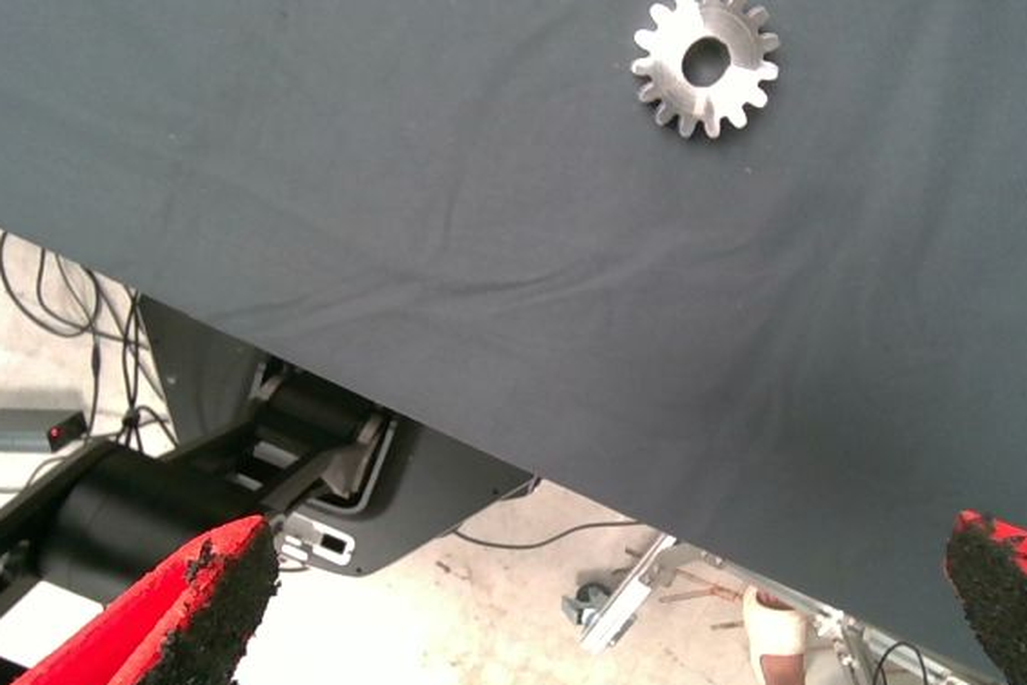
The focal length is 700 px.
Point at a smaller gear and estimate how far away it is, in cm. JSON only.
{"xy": [717, 22], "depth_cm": 24.8}
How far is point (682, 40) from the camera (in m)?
0.252
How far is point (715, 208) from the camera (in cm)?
28.8
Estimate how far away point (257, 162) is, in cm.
30.1
